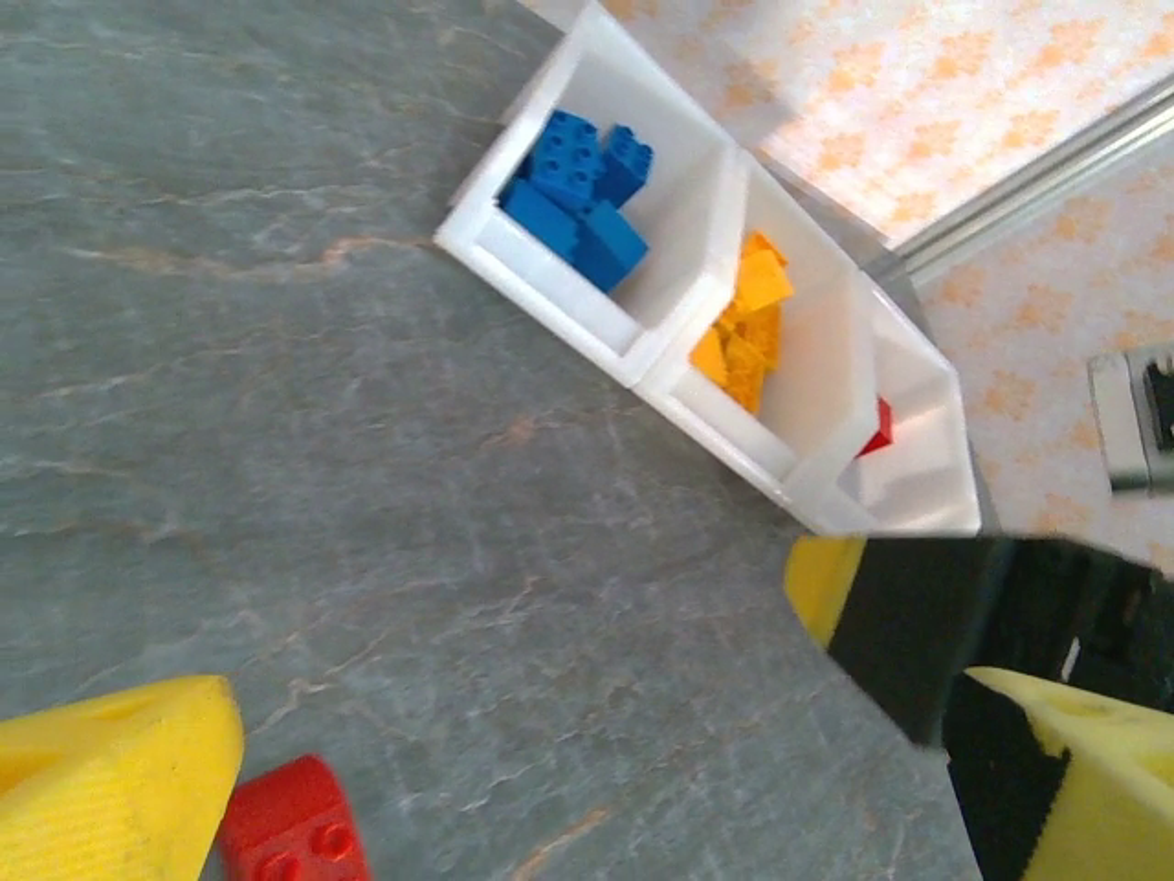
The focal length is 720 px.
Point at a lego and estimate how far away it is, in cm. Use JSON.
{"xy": [287, 826], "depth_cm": 20.2}
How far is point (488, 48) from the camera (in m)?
0.457
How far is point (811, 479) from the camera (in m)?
0.404
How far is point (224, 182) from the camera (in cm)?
29.4
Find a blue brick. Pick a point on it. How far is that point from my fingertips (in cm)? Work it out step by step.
Where the fingertips would meet: pixel (587, 709), depth ≈ 9.4 cm
Blue brick: pixel (609, 252), depth ≈ 39.1 cm
Forward = object depth − fingertip depth = 39.1 − 9.4 = 29.7 cm
Right of the fingertips ≈ 1.6 cm
Down from the fingertips ≈ -13.7 cm
Straight-line distance = √(forward² + right² + down²) = √(29.7² + 1.6² + (-13.7)²) = 32.7 cm
